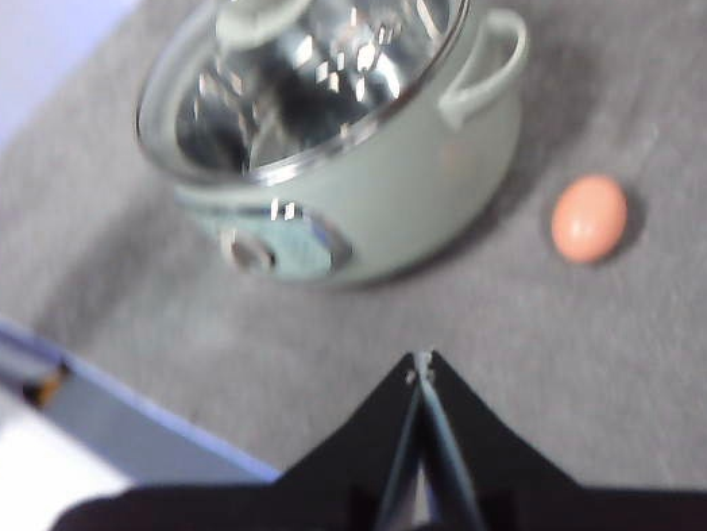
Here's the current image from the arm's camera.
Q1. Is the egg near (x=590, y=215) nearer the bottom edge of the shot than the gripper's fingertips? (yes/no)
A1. no

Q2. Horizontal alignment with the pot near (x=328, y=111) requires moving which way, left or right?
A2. left

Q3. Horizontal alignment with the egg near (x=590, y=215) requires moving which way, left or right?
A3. right

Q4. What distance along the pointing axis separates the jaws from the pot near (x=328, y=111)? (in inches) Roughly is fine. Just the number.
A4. 16

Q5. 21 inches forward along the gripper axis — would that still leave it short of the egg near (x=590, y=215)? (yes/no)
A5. no

